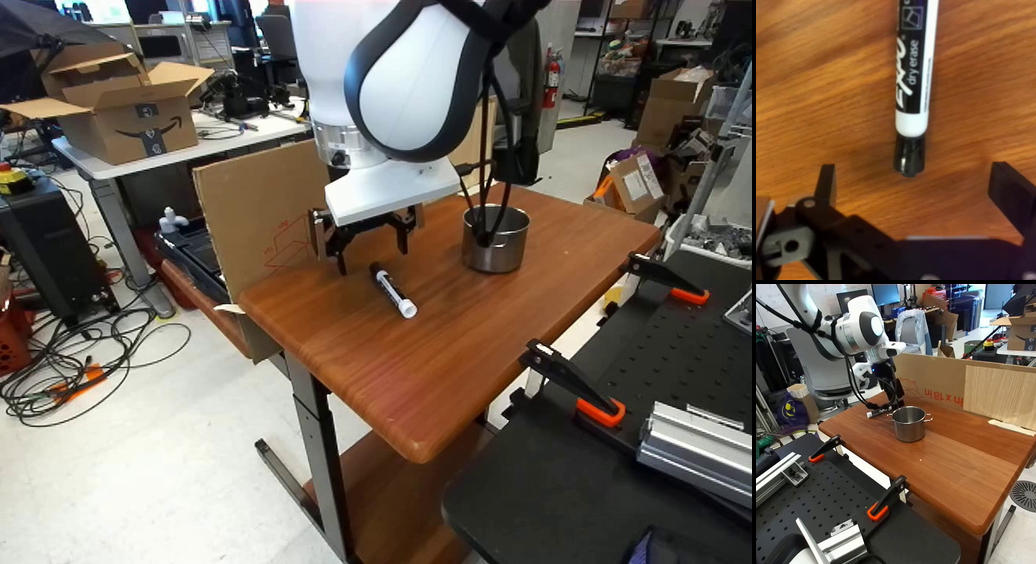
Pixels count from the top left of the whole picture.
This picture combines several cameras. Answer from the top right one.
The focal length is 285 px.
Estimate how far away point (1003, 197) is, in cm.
14.6
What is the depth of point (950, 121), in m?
0.165
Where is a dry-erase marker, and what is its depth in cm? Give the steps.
Pixel: (913, 78)
Edge pixels: (895, 87), (931, 88)
Apparent span = sqrt((931 - 895)**2 + (88 - 87)**2) = 36 px
Actual span ~ 1.8 cm
Distance from the camera = focal length * actual span / apparent span = 285 * 1.8 / 36 = 14.2 cm
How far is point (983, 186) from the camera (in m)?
0.184
